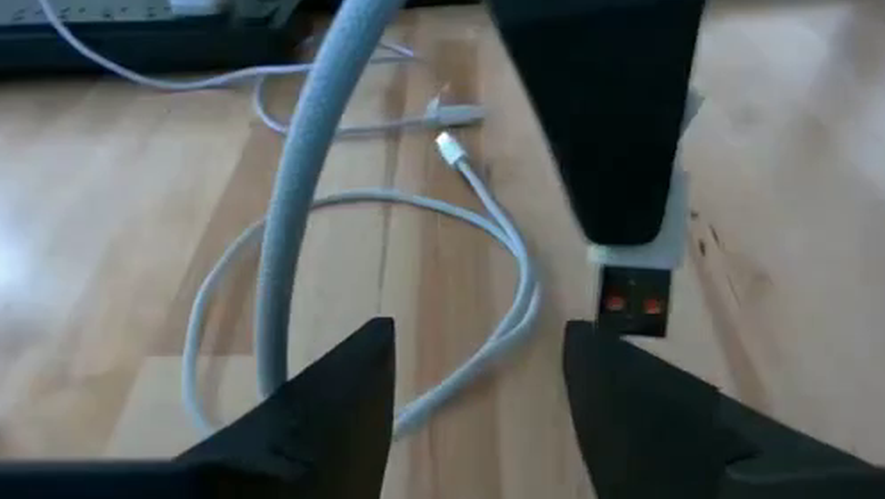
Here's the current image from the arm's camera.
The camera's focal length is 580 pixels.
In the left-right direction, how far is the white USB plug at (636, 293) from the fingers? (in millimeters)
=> 24 mm to the right
